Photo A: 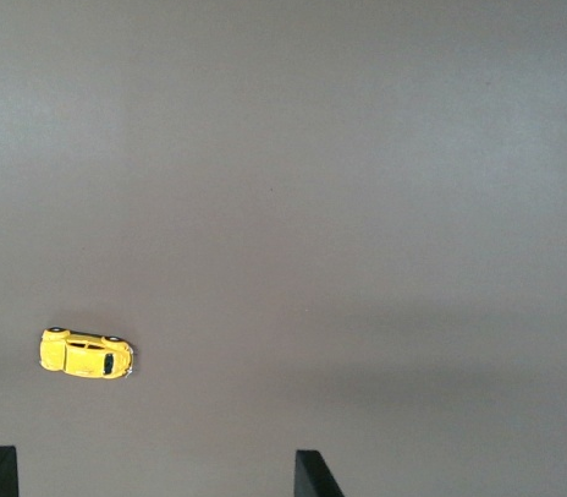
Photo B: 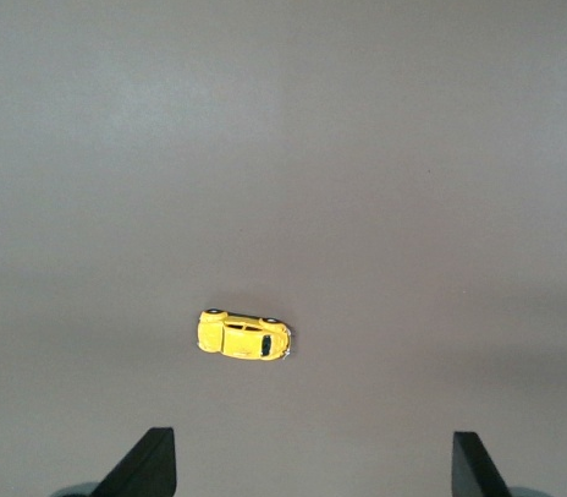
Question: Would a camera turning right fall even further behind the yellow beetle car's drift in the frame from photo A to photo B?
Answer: no

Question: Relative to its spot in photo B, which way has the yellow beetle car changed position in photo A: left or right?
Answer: left

